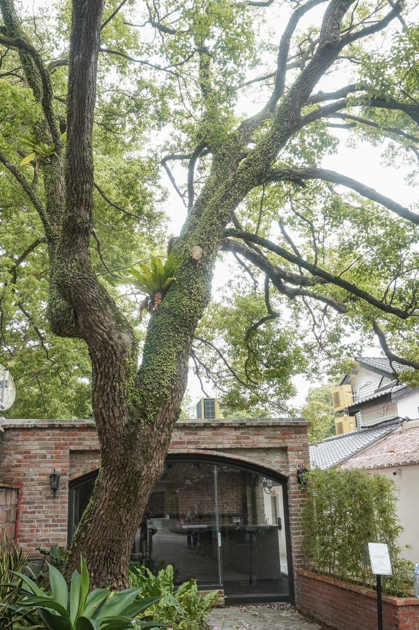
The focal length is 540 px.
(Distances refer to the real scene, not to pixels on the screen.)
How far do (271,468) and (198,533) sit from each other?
1.61m

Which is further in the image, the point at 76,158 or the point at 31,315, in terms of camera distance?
the point at 31,315

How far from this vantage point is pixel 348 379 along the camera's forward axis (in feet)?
71.5

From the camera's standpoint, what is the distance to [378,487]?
6769mm

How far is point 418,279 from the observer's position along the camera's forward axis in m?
7.02

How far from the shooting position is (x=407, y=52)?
5881 millimetres

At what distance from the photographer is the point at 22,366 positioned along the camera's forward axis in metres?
13.4

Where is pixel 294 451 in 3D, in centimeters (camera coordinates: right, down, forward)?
(145, 232, 936)

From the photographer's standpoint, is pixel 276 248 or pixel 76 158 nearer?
pixel 76 158

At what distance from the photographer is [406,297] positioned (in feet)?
23.0

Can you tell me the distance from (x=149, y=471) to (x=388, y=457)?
30.4 feet

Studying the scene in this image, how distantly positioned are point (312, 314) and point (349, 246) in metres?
1.90

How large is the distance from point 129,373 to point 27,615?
2.12 m

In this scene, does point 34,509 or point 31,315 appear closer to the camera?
point 34,509

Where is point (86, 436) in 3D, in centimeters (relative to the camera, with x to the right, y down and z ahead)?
(-199, 196, 871)

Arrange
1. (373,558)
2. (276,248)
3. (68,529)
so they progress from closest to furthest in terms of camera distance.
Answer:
1. (373,558)
2. (276,248)
3. (68,529)

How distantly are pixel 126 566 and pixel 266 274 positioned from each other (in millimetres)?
4572

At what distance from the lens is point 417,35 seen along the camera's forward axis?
5.72m

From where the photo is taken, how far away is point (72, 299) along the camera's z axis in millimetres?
5082

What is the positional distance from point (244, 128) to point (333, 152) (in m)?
1.25

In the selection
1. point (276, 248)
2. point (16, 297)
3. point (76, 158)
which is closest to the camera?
point (76, 158)

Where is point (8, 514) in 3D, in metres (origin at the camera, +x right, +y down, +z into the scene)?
(-2.76, 2.73, 7.34)

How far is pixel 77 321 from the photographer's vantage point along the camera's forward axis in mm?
5114
